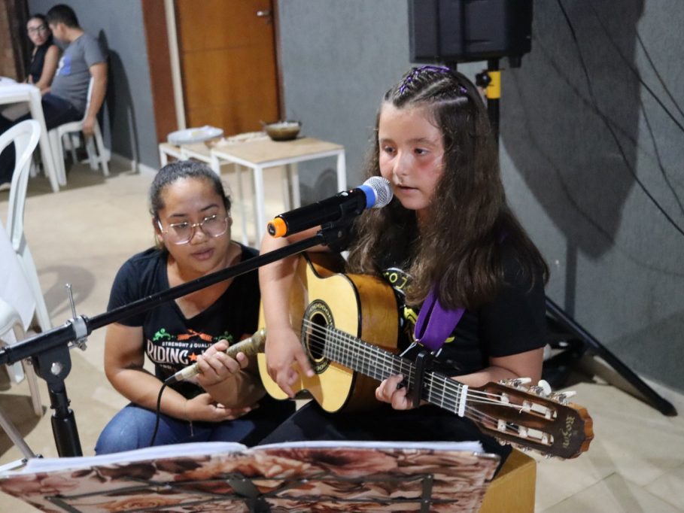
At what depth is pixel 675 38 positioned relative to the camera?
2.15 metres

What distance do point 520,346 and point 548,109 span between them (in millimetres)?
1438

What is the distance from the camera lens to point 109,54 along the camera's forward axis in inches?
222

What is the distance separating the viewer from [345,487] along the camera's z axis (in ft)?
2.96

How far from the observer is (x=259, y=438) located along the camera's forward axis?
5.46 feet

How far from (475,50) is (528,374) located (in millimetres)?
1113

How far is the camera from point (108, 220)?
4.52 m

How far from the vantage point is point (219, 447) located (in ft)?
2.69

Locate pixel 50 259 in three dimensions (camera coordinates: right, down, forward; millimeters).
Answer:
(-1494, 17, 3912)

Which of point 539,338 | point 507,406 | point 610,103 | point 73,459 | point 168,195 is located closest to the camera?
point 73,459

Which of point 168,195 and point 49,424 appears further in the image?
point 49,424

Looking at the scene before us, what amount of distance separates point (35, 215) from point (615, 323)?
355 cm

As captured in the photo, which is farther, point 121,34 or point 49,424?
point 121,34

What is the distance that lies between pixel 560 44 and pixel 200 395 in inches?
63.0

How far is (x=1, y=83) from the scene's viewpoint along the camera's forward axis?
4982 mm

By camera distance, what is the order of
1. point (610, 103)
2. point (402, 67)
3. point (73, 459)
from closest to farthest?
point (73, 459)
point (610, 103)
point (402, 67)

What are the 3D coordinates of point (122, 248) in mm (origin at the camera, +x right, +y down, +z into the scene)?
(-1147, -41, 3993)

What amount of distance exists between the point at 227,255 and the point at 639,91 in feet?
4.46

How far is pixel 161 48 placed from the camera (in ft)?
17.0

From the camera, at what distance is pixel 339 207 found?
1.07 m

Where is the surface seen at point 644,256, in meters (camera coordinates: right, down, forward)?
(0.93, 0.00, 2.37)

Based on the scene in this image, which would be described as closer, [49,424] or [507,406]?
[507,406]

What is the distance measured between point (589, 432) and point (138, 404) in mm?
1072
